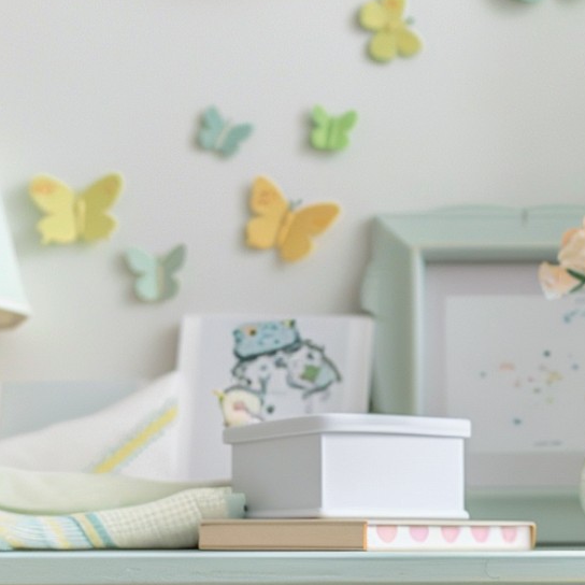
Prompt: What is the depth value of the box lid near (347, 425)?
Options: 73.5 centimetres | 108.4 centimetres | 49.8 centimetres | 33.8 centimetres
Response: 108.4 centimetres

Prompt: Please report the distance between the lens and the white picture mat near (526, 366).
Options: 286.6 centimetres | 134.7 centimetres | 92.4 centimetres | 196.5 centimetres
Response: 134.7 centimetres

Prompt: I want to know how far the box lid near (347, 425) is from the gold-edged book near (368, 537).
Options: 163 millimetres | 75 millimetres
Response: 75 millimetres

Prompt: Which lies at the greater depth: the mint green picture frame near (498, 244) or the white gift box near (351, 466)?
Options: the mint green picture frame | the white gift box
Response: the mint green picture frame

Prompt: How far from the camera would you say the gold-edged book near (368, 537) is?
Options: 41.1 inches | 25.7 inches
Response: 41.1 inches

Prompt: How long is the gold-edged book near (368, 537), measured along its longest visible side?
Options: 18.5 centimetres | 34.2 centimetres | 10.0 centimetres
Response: 18.5 centimetres

